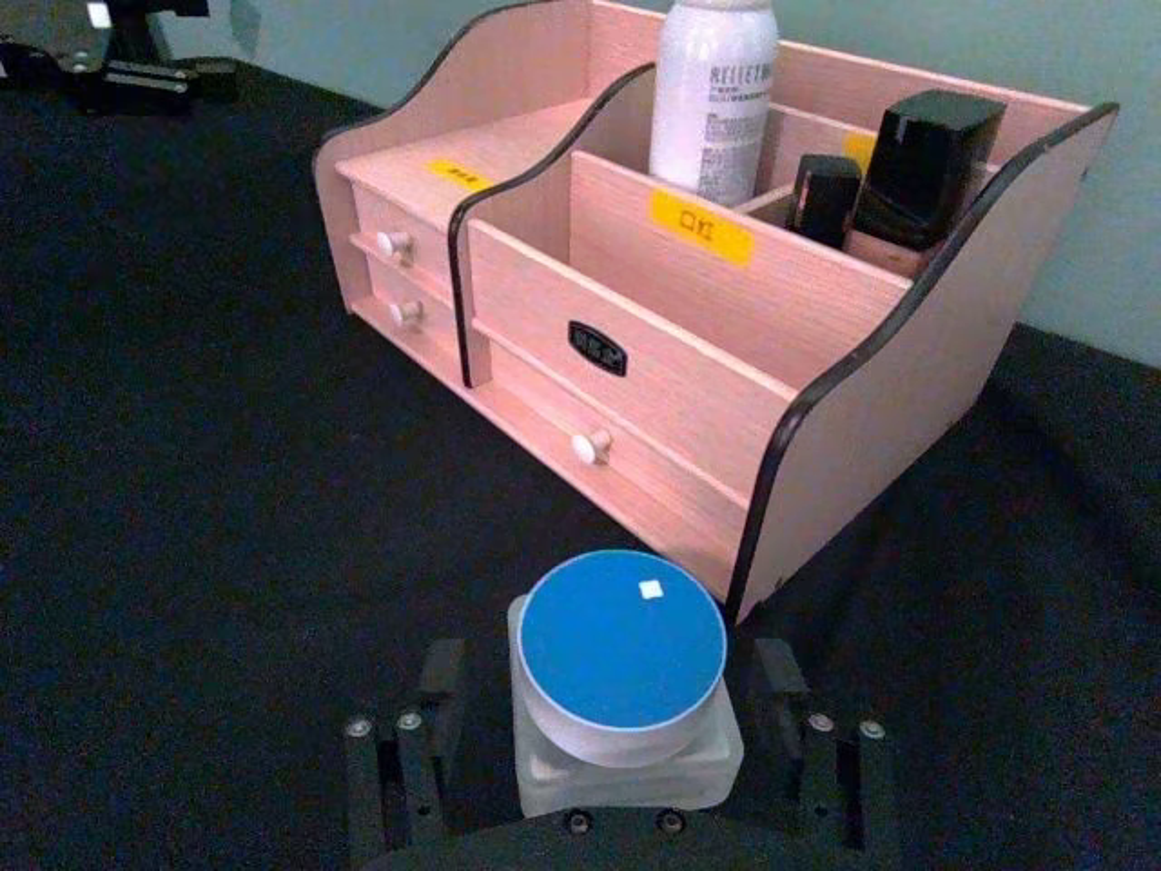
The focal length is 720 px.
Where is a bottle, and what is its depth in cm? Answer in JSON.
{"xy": [719, 44], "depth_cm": 24.7}
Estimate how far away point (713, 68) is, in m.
0.251
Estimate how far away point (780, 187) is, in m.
0.291
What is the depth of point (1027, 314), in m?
0.406
